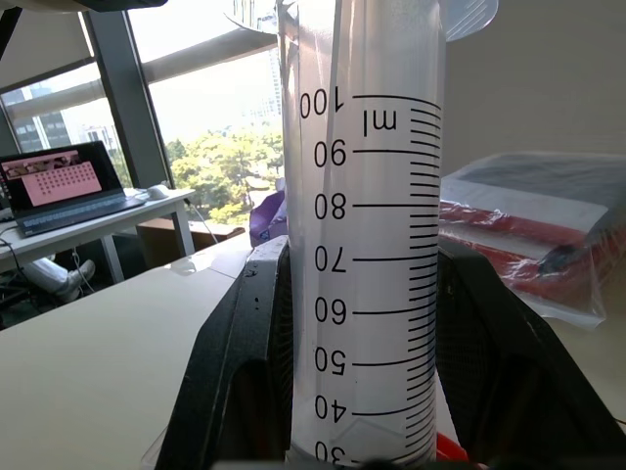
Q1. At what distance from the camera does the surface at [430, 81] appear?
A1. That's 7.0 centimetres.

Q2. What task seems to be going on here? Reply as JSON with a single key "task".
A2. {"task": "gripping a clear tube with ml markings"}

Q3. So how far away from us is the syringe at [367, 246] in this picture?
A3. About 7.0 centimetres.

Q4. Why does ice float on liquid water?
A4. Ice floats because it is less dense than liquid water.

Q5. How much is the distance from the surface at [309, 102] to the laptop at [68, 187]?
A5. Straight line: 129.6 centimetres.

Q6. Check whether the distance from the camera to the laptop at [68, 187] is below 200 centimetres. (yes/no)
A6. Yes.

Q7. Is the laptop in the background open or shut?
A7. The laptop is open, with its screen switched on.

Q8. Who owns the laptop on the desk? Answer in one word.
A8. Unknown

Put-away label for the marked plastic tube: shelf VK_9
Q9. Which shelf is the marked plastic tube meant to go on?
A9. Shelf VK_9

